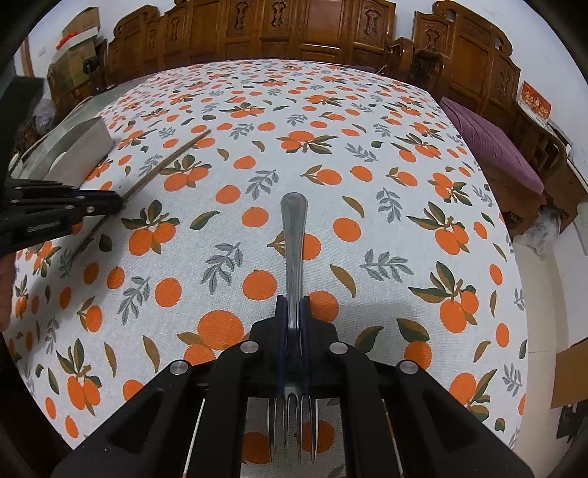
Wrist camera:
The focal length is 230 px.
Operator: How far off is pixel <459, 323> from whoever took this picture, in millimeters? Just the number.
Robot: 123
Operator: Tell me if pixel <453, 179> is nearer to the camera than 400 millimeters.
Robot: Yes
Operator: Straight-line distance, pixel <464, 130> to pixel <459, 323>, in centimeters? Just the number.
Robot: 72.5
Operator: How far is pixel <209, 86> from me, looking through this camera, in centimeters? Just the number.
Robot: 33.8
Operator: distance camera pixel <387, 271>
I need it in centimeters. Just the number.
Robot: 14.4
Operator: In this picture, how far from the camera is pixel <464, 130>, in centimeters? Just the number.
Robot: 50.1
